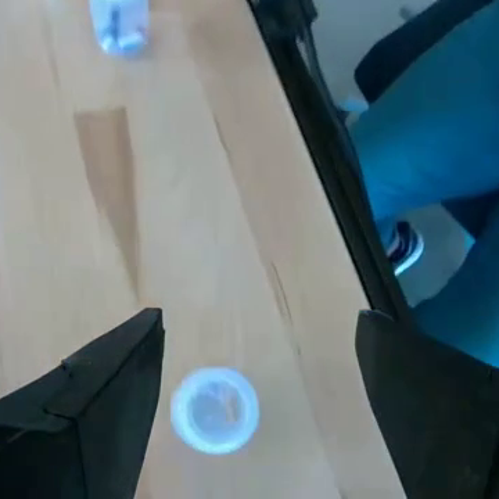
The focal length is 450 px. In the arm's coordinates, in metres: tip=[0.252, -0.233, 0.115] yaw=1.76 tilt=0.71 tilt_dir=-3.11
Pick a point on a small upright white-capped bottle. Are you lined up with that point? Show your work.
Small upright white-capped bottle: pixel (215, 410)
Where the gripper would land if lowered vertically: (218, 377)
Offset right in the picture ≈ -0.001 m
Offset up in the picture ≈ -0.017 m
Picture right, in the arm's axes = (cos(yaw), sin(yaw)) = (cos(1.76), sin(1.76)) = (-0.188, 0.982)
Picture up, in the arm's axes = (-sin(yaw), cos(yaw)) = (-0.982, -0.188)
Move = offset right × picture right + offset up × picture up = -0.001 × (-0.188, 0.982) + (-0.017) × (-0.982, -0.188) = (0.017, 0.002) m
Target = tip + move = (0.252, -0.233) + (0.017, 0.002) = (0.269, -0.231) m
Distance to move = √(0.017² + 0.002²) = 0.017 m
Lined up (within 0.02 m)? 0.017 < 0.02, so yes
